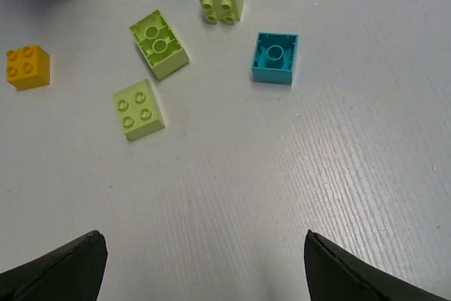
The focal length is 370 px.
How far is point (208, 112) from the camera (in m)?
0.313
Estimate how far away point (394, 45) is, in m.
0.292
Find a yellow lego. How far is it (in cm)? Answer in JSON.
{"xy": [27, 67], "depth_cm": 33.4}
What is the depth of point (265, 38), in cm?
29.4
